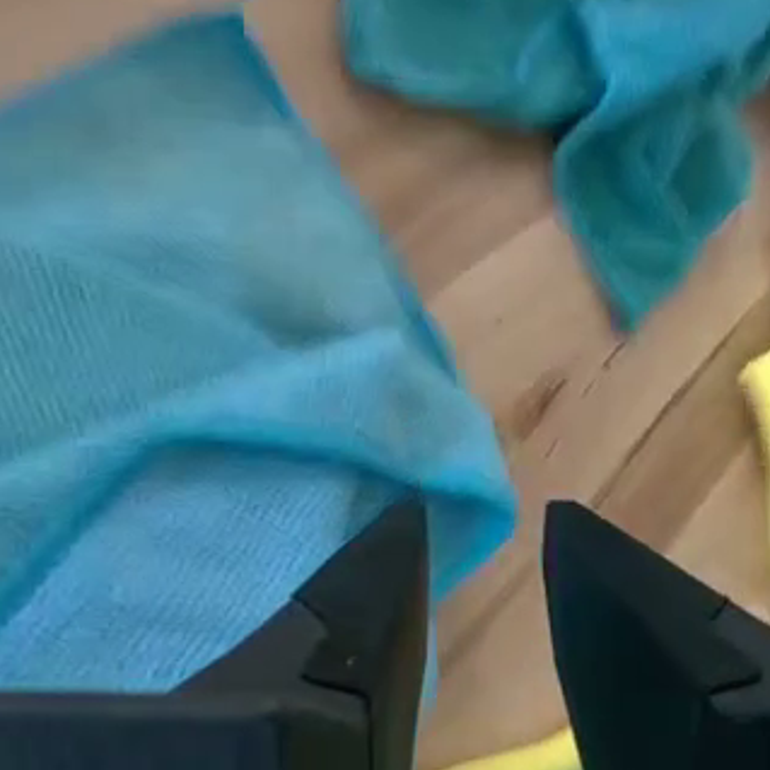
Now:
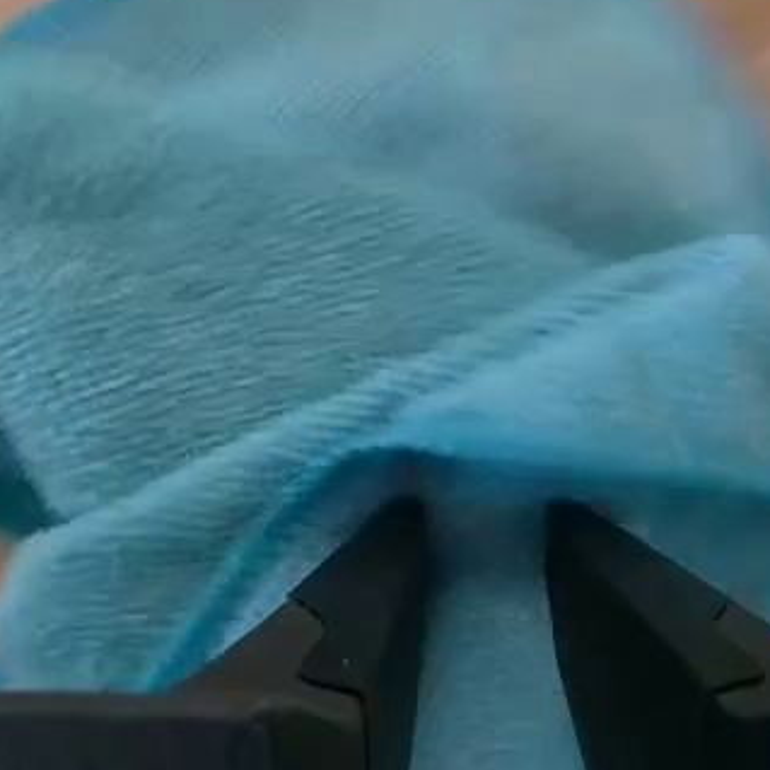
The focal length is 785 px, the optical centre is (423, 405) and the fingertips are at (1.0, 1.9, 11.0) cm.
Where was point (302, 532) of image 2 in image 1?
[112, 501]
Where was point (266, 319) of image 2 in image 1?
[71, 366]
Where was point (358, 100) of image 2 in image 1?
[132, 235]
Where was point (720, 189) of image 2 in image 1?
[369, 311]
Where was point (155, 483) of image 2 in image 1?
out of view
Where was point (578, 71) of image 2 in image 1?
[281, 237]
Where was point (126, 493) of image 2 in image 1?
out of view
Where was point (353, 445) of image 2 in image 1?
[155, 437]
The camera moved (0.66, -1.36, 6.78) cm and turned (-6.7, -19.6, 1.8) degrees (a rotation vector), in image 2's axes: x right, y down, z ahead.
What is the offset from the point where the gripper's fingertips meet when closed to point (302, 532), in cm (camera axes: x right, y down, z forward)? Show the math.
Same point in image 1: (112, 501)
Lens distortion: small
Corrected for the turn = (112, 501) rotated by (6.7, 19.6, -1.8) degrees = (398, 409)
Disparity in y = 409 - 532 = -123 px
Pixels from centre = 409 - 405 = 4 px
Depth = (focal length × move down - pixels from centre × move ahead) / disparity = (785 × (-1.36) - 4 × 6.78) / (-123) = (-1067.6 - 27.12) / (-123) = -1094.72 / (-123) = 8.9 cm
Right of the camera = (x - centre x) × depth / focal length = (302 - 423) × 8.9 / 785 = -1.4 cm
Down from the camera = (y - centre y) × depth / focal length = (532 - 405) × 8.9 / 785 = 1.4 cm
Offset = (right, down, depth) - fingertips = (-1.4, 1.4, 8.9) - (1.0, 1.9, 11.0) = (-2.4, -0.5, -2.1) cm
Is that point where the fingertips would close? maybe
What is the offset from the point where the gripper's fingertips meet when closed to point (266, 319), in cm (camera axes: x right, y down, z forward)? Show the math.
Same point in image 1: (71, 366)
Lens distortion: small
Corrected for the turn = (71, 366) rotated by (6.7, 19.6, -1.8) degrees = (356, 286)
Disparity in x = 356 - 266 = 90 px
Pixels from centre = 356 - 423 = -67 px
Depth = (focal length × move right - pixels from centre × move ahead) / disparity = (785 × 0.66 - (-67) × 6.78) / 90 = (518.1 - (-454.26)) / 90 = 972.36 / 90 = 10.8 cm
Right of the camera = (x - centre x) × depth / focal length = (266 - 423) × 10.8 / 785 = -2.2 cm
Down from the camera = (y - centre y) × depth / focal length = (319 - 405) × 10.8 / 785 = -1.2 cm
Offset = (right, down, depth) - fingertips = (-2.2, -1.2, 10.8) - (1.0, 1.9, 11.0) = (-3.2, -3.1, -0.2) cm
Is that point where the fingertips would close? no
